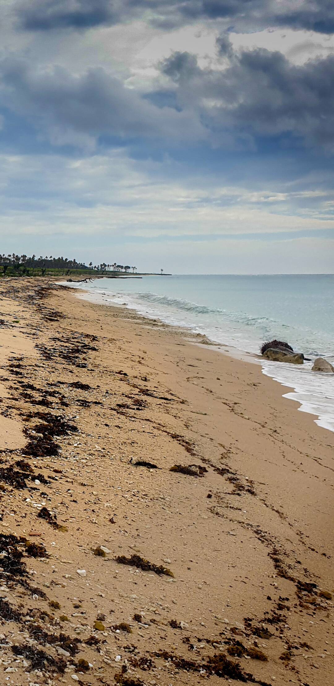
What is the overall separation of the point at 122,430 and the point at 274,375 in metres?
8.55

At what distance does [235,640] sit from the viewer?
112 inches

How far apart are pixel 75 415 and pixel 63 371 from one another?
2.46 m

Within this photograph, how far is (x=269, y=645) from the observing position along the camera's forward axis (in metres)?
2.86

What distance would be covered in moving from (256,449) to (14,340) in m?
6.45

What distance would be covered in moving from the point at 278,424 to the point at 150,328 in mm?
14083

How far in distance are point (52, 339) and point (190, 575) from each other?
9552mm

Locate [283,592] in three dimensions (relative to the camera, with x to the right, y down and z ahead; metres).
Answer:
(0.95, 2.02, 3.47)

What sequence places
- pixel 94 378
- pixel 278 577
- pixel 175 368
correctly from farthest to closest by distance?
pixel 175 368
pixel 94 378
pixel 278 577

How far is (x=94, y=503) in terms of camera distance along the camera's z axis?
398 centimetres

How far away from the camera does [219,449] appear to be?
6.21 metres

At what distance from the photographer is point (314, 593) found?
3.51 metres

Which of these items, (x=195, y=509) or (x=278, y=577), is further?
(x=195, y=509)

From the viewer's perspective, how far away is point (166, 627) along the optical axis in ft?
9.09

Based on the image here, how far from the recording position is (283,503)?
495cm

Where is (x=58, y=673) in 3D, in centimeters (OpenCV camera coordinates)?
(-55, 168, 217)

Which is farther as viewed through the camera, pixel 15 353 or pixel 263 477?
pixel 15 353

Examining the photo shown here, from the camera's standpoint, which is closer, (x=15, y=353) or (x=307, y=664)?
(x=307, y=664)

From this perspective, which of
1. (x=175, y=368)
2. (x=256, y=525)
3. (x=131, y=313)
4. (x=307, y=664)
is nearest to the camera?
(x=307, y=664)

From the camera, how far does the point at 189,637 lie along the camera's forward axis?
2.74 metres

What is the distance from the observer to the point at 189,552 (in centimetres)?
364

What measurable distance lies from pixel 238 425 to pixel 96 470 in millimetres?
3567

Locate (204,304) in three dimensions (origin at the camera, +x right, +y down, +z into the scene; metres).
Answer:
(3.76, -3.85, 43.22)
